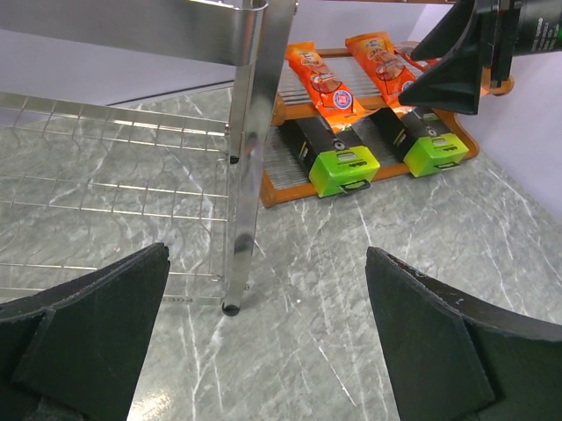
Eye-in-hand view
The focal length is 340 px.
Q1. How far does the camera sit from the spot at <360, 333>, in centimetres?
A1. 47.1 cm

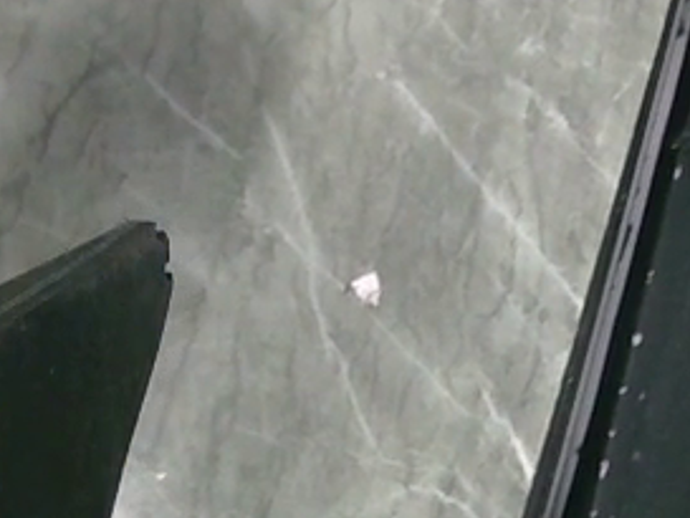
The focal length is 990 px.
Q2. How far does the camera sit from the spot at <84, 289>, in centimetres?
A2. 12.7 cm

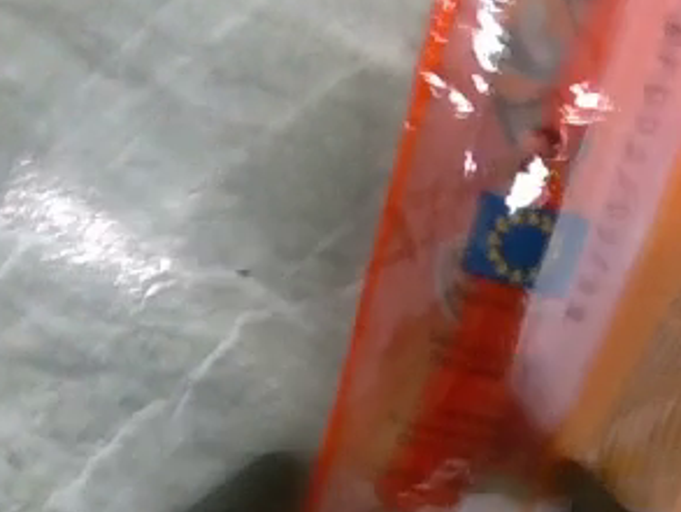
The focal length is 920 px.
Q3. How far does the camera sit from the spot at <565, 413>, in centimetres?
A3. 13.0 cm

